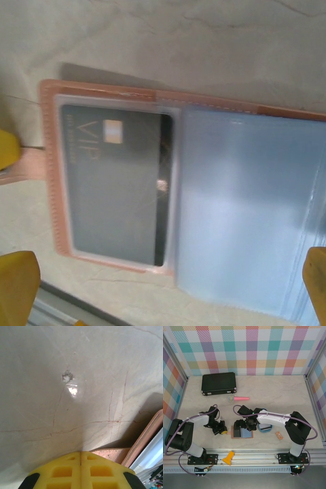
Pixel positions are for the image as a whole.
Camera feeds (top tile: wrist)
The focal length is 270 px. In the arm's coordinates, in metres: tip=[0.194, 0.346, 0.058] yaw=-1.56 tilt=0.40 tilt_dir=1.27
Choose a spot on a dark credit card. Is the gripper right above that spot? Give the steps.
Dark credit card: at (115, 184)
Going straight down, the gripper lands at: (197, 217)
Offset right in the image ≈ -0.045 m
Offset up in the image ≈ 0.007 m
Image right, in the arm's axes = (cos(yaw), sin(yaw)) = (cos(-1.56), sin(-1.56)) = (0.011, -1.000)
Image up, in the arm's axes = (-sin(yaw), cos(yaw)) = (1.000, 0.011)
Move = offset right × image right + offset up × image up = -0.045 × (0.011, -1.000) + 0.007 × (1.000, 0.011) = (0.007, 0.045) m
Goal = tip + move = (0.194, 0.346) + (0.007, 0.045) = (0.201, 0.391) m
Distance to move = √(0.007² + 0.045²) = 0.046 m
Lined up (within 0.02 m)? 0.046 ≥ 0.02, so no
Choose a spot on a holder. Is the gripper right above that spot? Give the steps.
Holder: at (108, 91)
Going straight down, the gripper lands at: (197, 217)
Offset right in the image ≈ -0.045 m
Offset up in the image ≈ 0.054 m
Image right, in the arm's axes = (cos(yaw), sin(yaw)) = (cos(-1.56), sin(-1.56)) = (0.011, -1.000)
Image up, in the arm's axes = (-sin(yaw), cos(yaw)) = (1.000, 0.011)
Move = offset right × image right + offset up × image up = -0.045 × (0.011, -1.000) + 0.054 × (1.000, 0.011) = (0.054, 0.046) m
Goal = tip + move = (0.194, 0.346) + (0.054, 0.046) = (0.248, 0.392) m
Distance to move = √(0.054² + 0.046²) = 0.071 m
Lined up (within 0.02 m)? 0.071 ≥ 0.02, so no
